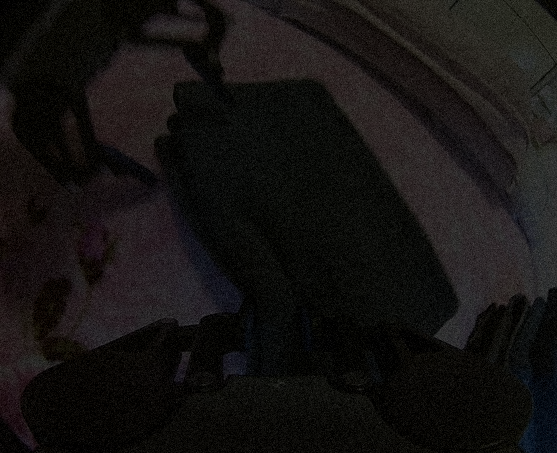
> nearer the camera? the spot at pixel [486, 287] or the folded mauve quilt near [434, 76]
The spot at pixel [486, 287] is the nearer one.
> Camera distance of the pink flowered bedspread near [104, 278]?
Somewhere near 15.0 centimetres.
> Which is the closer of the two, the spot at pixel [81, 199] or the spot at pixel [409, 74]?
The spot at pixel [81, 199] sits closer.
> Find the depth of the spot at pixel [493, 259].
The spot at pixel [493, 259] sits about 35.1 centimetres away.
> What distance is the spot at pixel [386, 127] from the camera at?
I'd estimate 35.9 centimetres.
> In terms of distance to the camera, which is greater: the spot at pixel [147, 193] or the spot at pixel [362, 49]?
The more distant is the spot at pixel [362, 49].
